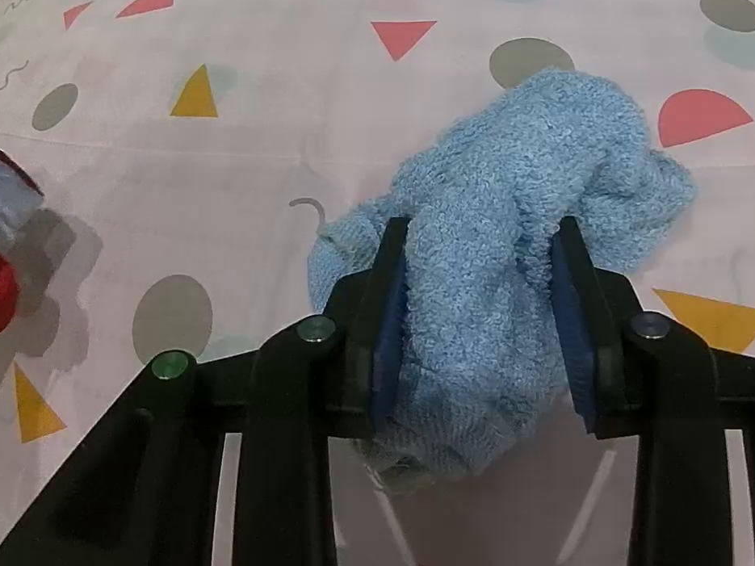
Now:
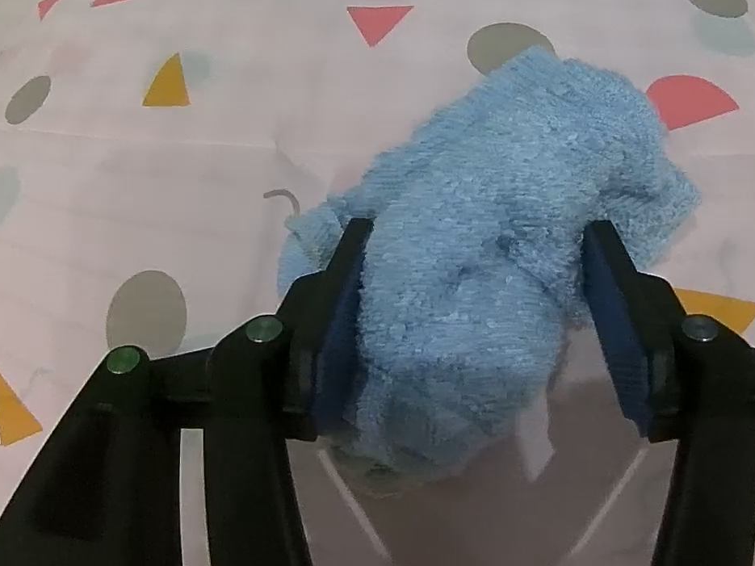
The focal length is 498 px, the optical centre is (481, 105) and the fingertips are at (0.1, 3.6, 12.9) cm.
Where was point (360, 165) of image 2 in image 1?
[386, 173]
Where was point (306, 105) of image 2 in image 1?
[330, 116]
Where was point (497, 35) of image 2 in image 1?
[519, 50]
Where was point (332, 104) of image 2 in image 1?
[356, 116]
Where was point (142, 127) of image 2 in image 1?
[169, 137]
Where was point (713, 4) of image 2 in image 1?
[728, 19]
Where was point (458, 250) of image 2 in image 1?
[501, 252]
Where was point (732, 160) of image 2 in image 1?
[745, 171]
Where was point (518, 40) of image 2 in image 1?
[540, 55]
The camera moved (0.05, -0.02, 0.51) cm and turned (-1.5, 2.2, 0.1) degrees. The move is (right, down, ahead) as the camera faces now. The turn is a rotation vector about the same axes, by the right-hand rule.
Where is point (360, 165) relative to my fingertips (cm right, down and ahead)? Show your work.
Same point in image 1: (386, 173)
Lens distortion: small
Without the rotation = (386, 173) rotated by (1.5, -2.2, -0.1) degrees = (366, 160)
Parallax in x = 366 - 360 = 6 px, too small to triangulate
Depth by eye ~ 14.7 cm
Right of the camera = (x - centre x) * depth / focal length = (360 - 481) * 14.7 / 498 = -3.6 cm
Down from the camera = (y - centre y) * depth / focal length = (165 - 105) * 14.7 / 498 = 1.8 cm
From the fingertips = (right, down, depth) - fingertips = (-3.6, 1.8, 14.7) - (0.1, 3.6, 12.9) = (-3.7, -1.8, 1.8) cm
If I closed now, would that point be between the fingertips? no
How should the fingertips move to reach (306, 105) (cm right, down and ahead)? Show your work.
Same point in image 1: (330, 116)
Lens distortion: small
Without the rotation = (330, 116) rotated by (1.5, -2.2, -0.1) degrees = (309, 103)
Parallax in x = 309 - 306 = 3 px, too small to triangulate
Depth by eye ~ 16.4 cm
Right of the camera ~ -6.0 cm
Down from the camera ~ 0.0 cm
From the fingertips = (right, down, depth) - fingertips = (-6.0, 0.0, 16.4) - (0.1, 3.6, 12.9) = (-6.1, -3.6, 3.5) cm
If I closed now, would that point be between the fingertips? no
